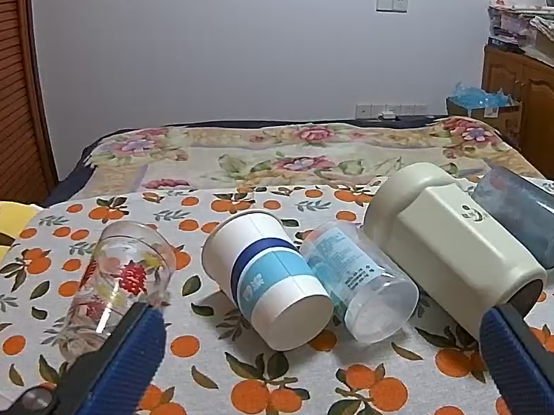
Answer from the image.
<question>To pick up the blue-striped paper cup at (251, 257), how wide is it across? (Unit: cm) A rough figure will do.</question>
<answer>Roughly 5 centimetres.</answer>
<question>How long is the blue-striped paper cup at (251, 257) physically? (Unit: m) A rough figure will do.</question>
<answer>It's about 0.10 metres long.</answer>
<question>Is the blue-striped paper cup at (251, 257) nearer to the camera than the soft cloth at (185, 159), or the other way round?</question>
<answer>The closer one is the blue-striped paper cup.</answer>
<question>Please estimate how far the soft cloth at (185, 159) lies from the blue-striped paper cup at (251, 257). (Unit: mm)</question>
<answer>Roughly 991 millimetres.</answer>
